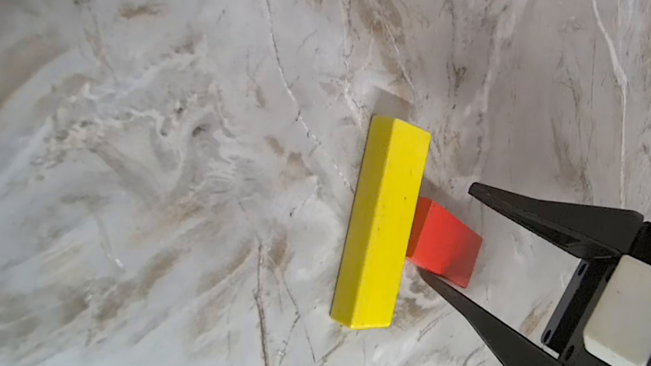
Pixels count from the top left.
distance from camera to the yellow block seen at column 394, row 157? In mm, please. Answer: Approximately 230 mm
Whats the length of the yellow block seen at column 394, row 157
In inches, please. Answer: Approximately 3.5 in
